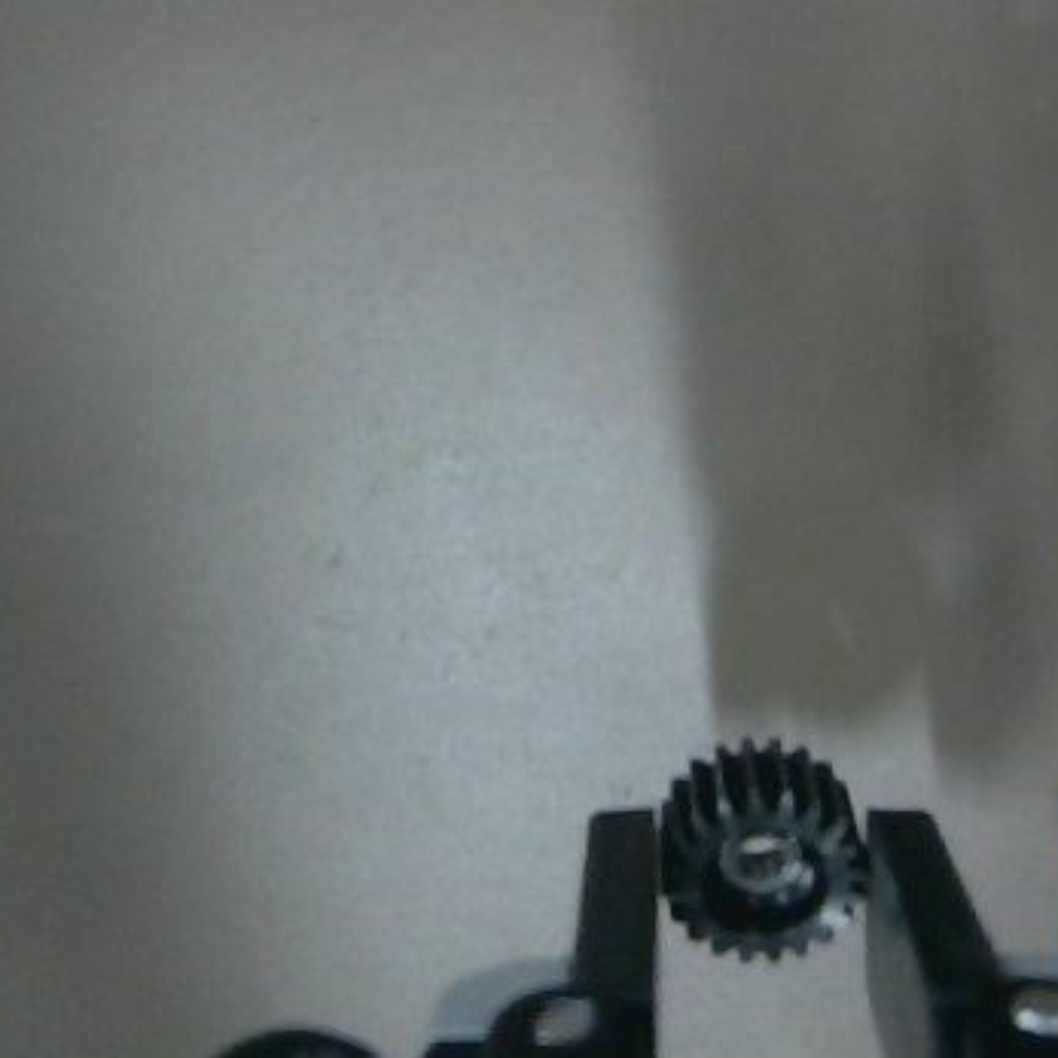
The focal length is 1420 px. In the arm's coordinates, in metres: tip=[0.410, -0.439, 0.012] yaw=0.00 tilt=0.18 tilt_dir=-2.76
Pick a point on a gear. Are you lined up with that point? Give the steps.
Gear: pixel (760, 839)
Going straight down, the gripper lands at: (760, 900)
Offset right in the picture ~ 0.001 m
Offset up in the picture ~ 0.009 m
Picture right, in the arm's axes = (cos(yaw), sin(yaw)) = (cos(0.00), sin(0.00)) = (1.000, 0.000)
Picture up, in the arm's axes = (-sin(yaw), cos(yaw)) = (0.000, 1.000)
Move = offset right * picture right + offset up * picture up = 0.001 * (1.000, 0.000) + 0.009 * (0.000, 1.000) = (0.001, 0.009) m
Goal = tip + move = (0.410, -0.439) + (0.001, 0.009) = (0.411, -0.430) m
Distance to move = sqrt(0.001**2 + 0.009**2) = 0.009 m
Lined up (within 0.02 m)? 0.009 < 0.02, so yes
